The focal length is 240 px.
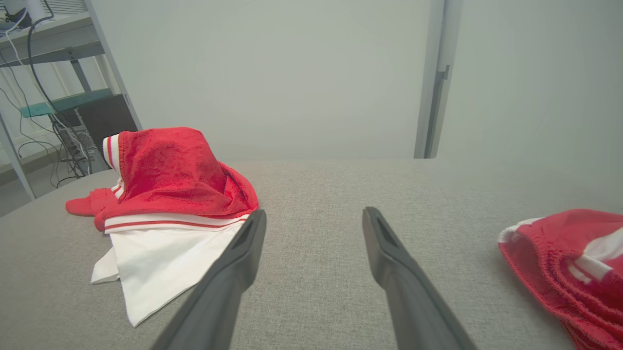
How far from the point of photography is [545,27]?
0.500m

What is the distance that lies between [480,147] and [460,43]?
28.4cm

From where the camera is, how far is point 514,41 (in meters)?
0.527

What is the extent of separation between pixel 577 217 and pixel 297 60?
0.627m

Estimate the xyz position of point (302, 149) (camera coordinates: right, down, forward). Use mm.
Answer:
(-24, -78, 777)

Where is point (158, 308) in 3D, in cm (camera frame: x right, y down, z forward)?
(-13.7, 12.1, 21.2)

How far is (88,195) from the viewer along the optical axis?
44.2 centimetres

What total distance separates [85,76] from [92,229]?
1.350 metres

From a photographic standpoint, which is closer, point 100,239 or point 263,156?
point 100,239

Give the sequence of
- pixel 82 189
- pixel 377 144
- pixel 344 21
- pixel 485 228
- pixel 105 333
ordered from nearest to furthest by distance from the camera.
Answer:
1. pixel 105 333
2. pixel 485 228
3. pixel 82 189
4. pixel 344 21
5. pixel 377 144

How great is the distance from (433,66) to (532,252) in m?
0.559

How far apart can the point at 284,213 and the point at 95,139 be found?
120.6 cm

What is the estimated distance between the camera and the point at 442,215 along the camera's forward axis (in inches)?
11.21

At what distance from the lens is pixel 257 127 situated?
76.1cm

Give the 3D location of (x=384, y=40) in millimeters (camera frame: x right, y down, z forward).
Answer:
(185, -334, 594)

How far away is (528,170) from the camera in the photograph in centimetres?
36.4

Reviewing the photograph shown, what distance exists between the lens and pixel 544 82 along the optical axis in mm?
549

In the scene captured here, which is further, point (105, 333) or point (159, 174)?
point (159, 174)

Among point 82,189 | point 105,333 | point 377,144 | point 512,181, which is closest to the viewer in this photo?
point 105,333

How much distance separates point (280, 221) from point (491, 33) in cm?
63.4

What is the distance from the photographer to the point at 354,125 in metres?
0.714

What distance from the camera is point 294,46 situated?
0.632m

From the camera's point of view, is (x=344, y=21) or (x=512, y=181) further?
(x=344, y=21)
